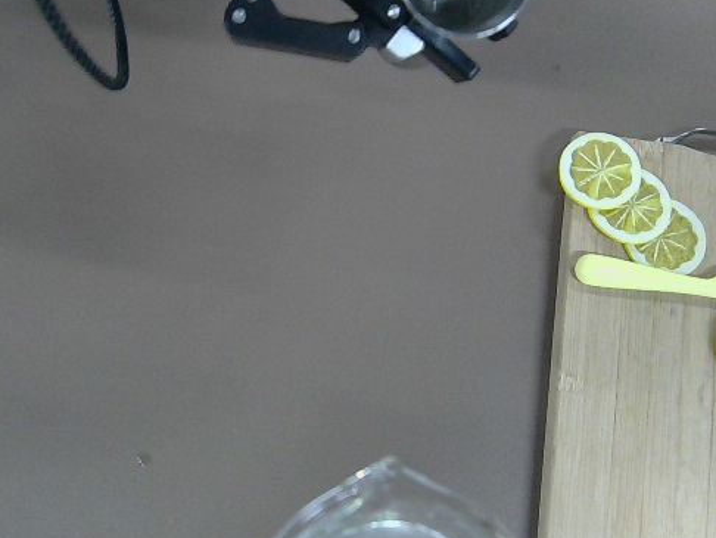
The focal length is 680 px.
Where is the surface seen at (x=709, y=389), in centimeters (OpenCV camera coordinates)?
(24.5, 8.4, 49.3)

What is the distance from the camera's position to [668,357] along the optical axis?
49.5 centimetres

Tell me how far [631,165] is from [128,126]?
376 mm

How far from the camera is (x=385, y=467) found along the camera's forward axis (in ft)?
1.595

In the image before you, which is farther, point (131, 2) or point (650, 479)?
point (131, 2)

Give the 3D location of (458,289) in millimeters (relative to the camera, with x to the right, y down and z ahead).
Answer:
(74, 15, 510)

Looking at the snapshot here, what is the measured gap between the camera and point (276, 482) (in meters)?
0.481

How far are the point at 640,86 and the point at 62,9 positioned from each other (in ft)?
1.511

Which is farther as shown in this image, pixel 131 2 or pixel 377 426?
pixel 131 2

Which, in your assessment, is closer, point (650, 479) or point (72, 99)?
point (650, 479)

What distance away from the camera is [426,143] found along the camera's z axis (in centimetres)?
52.6

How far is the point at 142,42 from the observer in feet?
1.718

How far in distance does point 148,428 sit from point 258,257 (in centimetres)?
14.5

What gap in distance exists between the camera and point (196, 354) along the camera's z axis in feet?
1.608

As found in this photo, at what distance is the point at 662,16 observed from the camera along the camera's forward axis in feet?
1.818

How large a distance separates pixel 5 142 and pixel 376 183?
0.937ft

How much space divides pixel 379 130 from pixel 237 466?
0.885 ft

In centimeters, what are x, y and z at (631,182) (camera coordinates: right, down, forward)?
(19.7, -6.3, 50.2)

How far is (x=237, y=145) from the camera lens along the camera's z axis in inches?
20.31

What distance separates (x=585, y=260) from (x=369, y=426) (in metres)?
0.194

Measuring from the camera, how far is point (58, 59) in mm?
517
